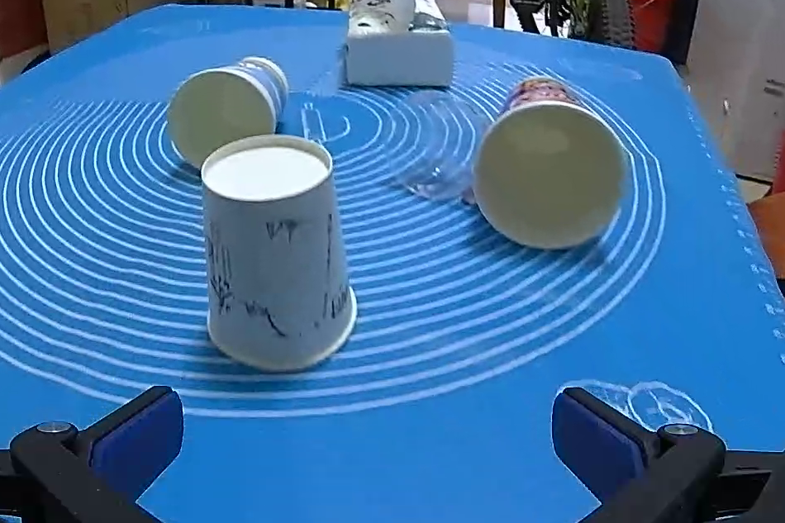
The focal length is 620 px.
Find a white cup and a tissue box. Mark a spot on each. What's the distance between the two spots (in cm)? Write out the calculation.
White cup: pixel (279, 285), depth ≈ 22.6 cm
Tissue box: pixel (380, 58), depth ≈ 48.5 cm
Gap across the image ≈ 17.5 cm
Depth gap = 48.5 − 22.6 = 25.9 cm
Distance = √(gap across the image² + depth gap²) = √(17.5² + 25.9²) = 31.3 cm
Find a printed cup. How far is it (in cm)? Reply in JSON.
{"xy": [550, 166], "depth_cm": 29.6}
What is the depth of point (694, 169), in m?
0.41
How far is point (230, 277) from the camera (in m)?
0.23
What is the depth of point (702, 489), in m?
0.07
